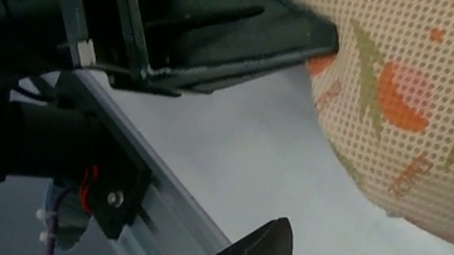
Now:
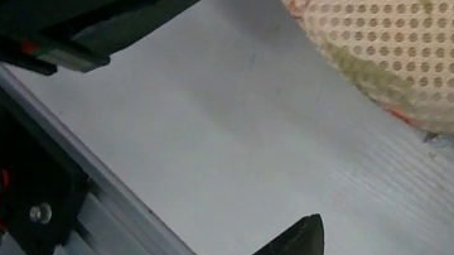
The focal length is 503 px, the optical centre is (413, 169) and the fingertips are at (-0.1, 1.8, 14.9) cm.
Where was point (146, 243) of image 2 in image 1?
[187, 223]
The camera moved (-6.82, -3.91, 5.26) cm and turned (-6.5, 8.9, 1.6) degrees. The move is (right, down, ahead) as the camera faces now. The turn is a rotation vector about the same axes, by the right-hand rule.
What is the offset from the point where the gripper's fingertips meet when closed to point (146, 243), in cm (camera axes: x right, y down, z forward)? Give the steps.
In image 1: (187, 223)
Lens distortion: small
Corrected for the turn = (187, 223) rotated by (6.5, -8.9, -1.6) degrees = (88, 176)
Shift in y = 176 − 243 = -67 px
Pixels from centre = 176 − 169 = 7 px
Depth = (focal length × move down − pixels from centre × move ahead) ÷ shift = (503 × (-3.91) − 7 × 5.26) ÷ (-67) = (-1966.73 − 36.82) ÷ (-67) = -2003.55 ÷ (-67) = 29.9 cm
Right of the camera ≈ -16.0 cm
Down from the camera ≈ 4.4 cm
From the fingertips = (right, down, depth) − fingertips = (-16.0, 4.4, 29.9) − (-0.1, 1.8, 14.9) = (-15.9, 2.6, 15.0) cm
Would closing now pinch that exact spot? no
